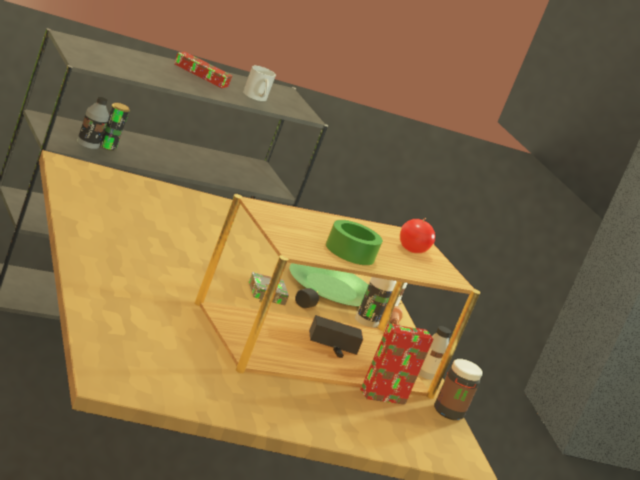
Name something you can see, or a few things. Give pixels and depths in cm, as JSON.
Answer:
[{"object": "bottle", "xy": [374, 302], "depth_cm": 371.6}]

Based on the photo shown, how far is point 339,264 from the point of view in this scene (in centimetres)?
328.3

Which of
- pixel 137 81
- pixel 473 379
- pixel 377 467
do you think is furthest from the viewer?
pixel 137 81

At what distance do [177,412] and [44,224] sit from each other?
1.928 metres

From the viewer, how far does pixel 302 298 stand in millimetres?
3694

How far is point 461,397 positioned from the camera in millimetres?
3420

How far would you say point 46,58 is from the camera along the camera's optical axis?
7183 mm

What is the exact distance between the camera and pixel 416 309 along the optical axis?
606.6cm

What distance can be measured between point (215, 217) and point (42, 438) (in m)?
0.791

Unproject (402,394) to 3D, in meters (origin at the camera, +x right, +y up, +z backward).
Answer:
(0.171, -0.320, -3.415)

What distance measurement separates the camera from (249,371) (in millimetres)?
3305

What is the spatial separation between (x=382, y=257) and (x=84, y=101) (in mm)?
3664

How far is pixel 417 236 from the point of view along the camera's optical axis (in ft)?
11.344

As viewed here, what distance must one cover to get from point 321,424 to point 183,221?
0.875 meters

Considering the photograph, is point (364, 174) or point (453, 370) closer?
point (453, 370)

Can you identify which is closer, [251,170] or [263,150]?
[251,170]

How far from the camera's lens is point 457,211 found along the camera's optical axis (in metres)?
7.307

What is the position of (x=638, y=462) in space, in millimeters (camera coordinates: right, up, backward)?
(1051, -734, -5442)
